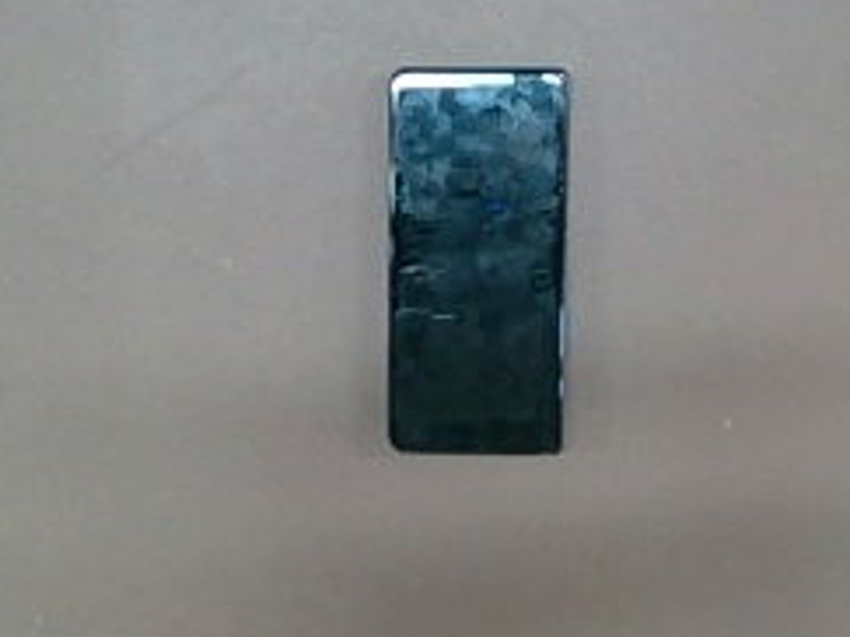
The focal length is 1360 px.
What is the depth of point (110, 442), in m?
0.569
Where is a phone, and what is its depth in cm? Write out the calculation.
Position in the image: (473, 134)
Opposite edges: (479, 71), (479, 453)
Span in pixels = 453 - 71 = 382 px
True span ~ 15.5 cm
Distance from the camera = focal length * true span / span in pixels = 1360 * 15.5 / 382 = 55.2 cm
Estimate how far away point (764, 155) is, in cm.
55.3
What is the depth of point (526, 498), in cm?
57.5
